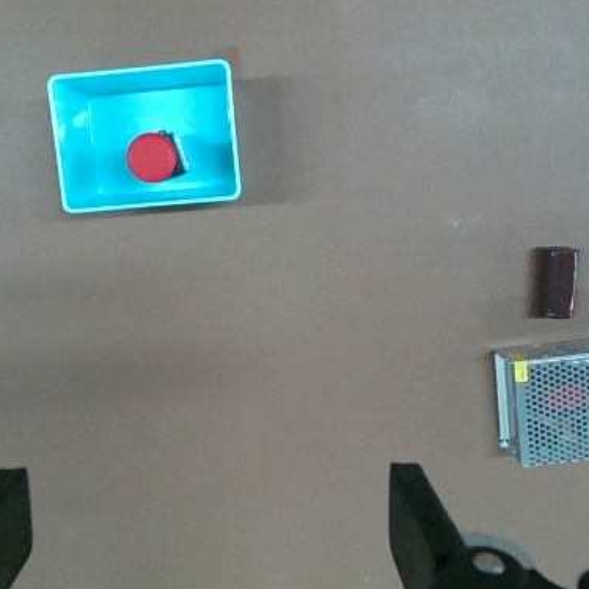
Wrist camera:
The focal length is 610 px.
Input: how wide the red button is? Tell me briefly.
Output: The red button measures 3.8 cm across.
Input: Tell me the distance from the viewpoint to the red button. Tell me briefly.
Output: The depth at the red button is 47.3 cm.
